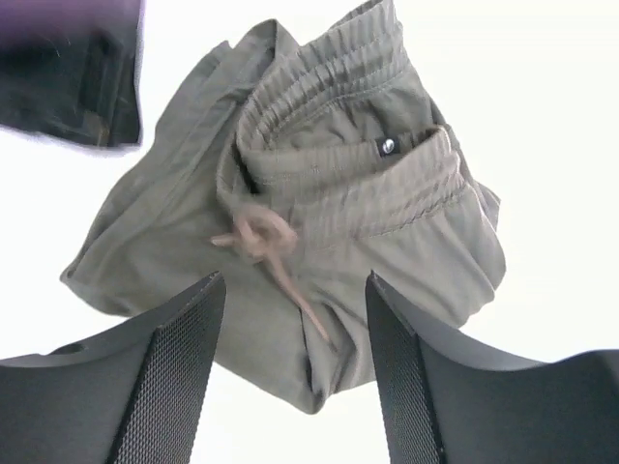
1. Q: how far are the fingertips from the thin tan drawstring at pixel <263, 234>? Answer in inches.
The thin tan drawstring at pixel <263, 234> is 5 in away.
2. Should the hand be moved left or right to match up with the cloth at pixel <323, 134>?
Right.
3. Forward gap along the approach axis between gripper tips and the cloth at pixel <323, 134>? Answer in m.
Approximately 0.17 m.
